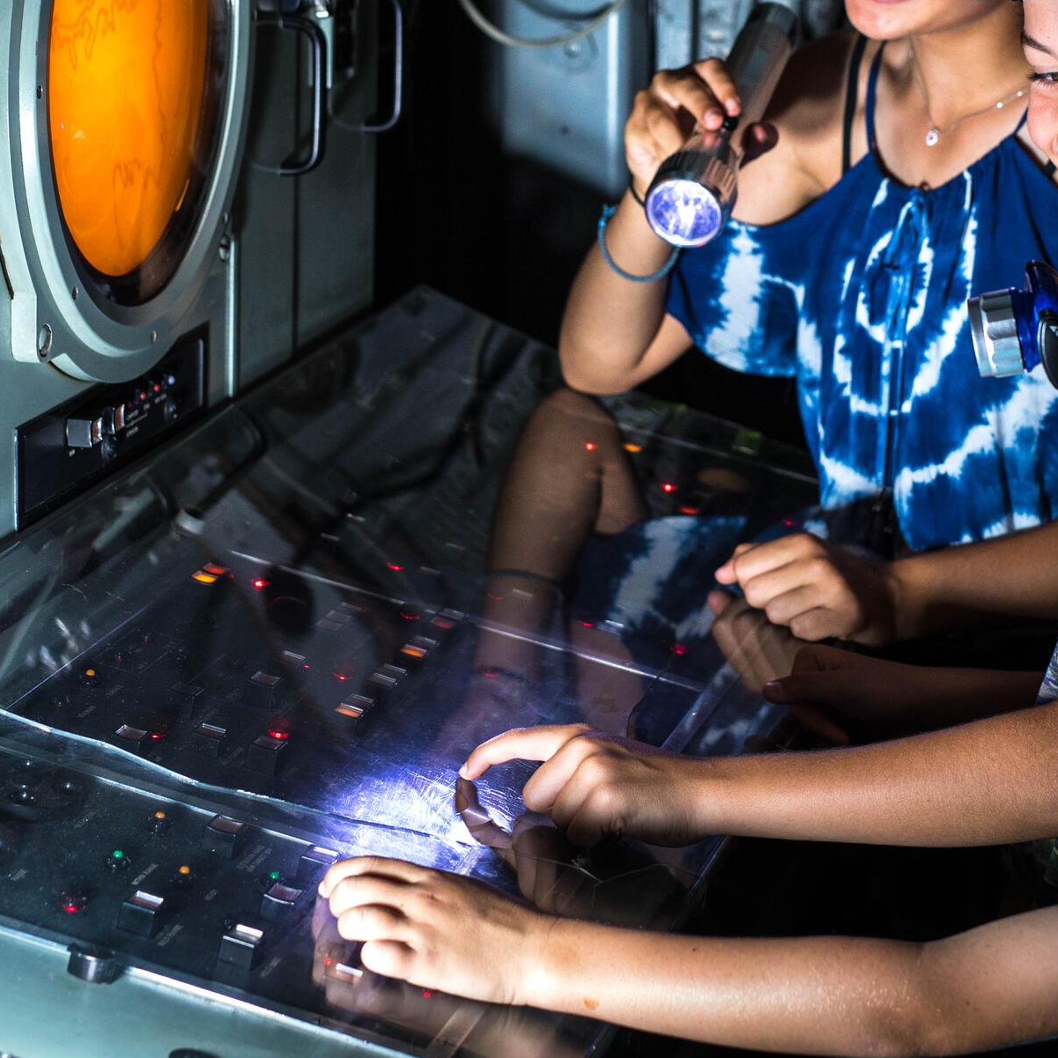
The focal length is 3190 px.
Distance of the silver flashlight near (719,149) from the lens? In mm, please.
about 2370 millimeters
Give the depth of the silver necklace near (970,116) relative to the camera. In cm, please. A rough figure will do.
about 259 centimeters
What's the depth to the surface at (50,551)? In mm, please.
about 2304 millimeters
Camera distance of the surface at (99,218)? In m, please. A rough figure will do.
about 2.35 meters
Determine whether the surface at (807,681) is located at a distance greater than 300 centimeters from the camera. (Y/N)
N
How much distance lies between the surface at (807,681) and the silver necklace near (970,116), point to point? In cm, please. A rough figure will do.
about 53 centimeters
